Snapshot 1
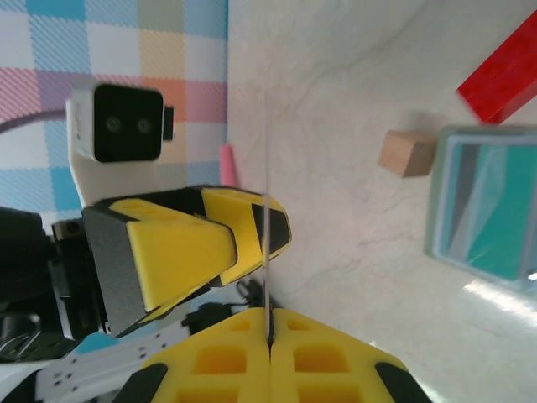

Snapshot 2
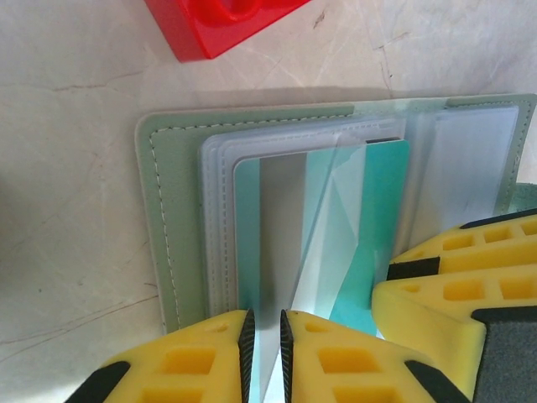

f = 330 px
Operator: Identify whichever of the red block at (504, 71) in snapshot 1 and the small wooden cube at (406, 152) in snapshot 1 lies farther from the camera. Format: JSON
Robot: {"answer": "small wooden cube"}
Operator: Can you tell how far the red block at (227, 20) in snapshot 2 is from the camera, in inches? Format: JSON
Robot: {"answer_in": 2.2}
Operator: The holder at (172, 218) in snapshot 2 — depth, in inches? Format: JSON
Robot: {"answer_in": 3.2}
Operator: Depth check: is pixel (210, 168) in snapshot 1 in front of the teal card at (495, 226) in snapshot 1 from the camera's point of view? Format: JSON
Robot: {"answer": false}
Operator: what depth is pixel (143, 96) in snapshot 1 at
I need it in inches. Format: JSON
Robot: {"answer_in": 7.1}
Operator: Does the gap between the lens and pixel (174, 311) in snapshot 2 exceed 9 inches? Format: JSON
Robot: {"answer": false}
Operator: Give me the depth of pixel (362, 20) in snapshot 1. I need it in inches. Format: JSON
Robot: {"answer_in": 12.5}
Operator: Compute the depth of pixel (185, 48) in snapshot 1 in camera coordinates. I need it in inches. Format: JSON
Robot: {"answer_in": 26.4}
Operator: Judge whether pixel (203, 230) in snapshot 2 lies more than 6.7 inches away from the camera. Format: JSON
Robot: {"answer": false}
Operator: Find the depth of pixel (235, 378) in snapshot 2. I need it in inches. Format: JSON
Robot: {"answer_in": 2.4}
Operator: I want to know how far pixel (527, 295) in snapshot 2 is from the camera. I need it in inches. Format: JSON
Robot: {"answer_in": 3.3}
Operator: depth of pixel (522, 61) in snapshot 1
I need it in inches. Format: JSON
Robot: {"answer_in": 7.3}
